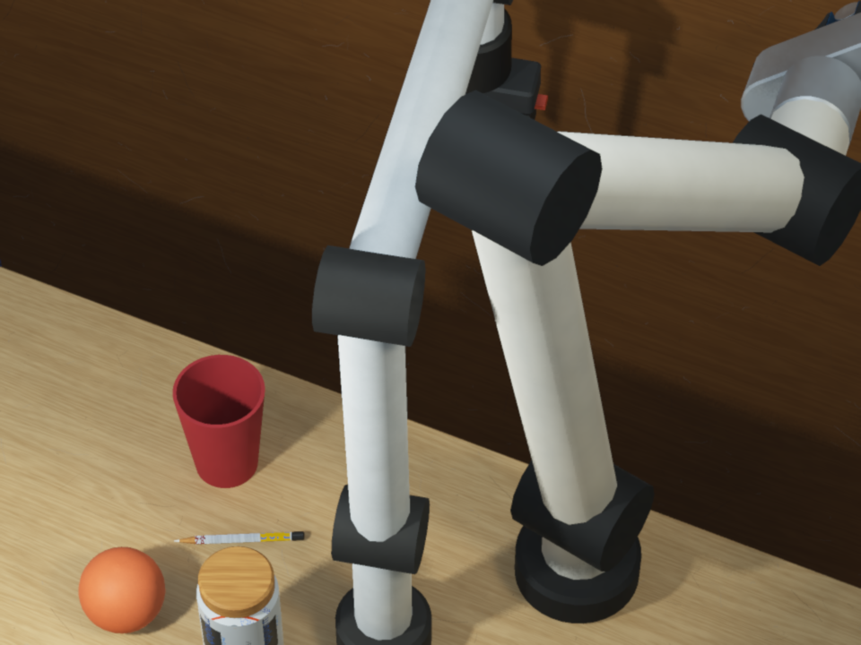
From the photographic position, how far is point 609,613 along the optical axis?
6.238 feet

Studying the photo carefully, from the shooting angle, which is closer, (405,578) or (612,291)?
(405,578)

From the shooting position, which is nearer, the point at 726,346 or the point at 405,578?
the point at 405,578

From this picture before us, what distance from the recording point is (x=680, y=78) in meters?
2.049

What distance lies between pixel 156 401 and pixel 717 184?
0.665 metres

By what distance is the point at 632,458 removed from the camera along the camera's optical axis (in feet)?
8.127

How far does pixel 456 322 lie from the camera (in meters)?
2.440

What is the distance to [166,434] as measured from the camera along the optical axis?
2.022 metres

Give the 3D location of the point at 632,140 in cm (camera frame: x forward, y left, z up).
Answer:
(150.1, -12.4, 11.2)

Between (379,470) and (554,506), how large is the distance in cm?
18.6

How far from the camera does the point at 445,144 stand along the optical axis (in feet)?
4.622

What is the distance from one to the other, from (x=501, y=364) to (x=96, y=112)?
47.9 cm

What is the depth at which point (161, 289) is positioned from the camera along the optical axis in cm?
263.0

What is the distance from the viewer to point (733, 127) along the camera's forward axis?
2065mm

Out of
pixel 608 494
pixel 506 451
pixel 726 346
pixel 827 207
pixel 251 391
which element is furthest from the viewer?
pixel 506 451

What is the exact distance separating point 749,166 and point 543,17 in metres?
0.529

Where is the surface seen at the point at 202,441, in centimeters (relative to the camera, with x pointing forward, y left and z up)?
(192.8, 18.0, -9.4)
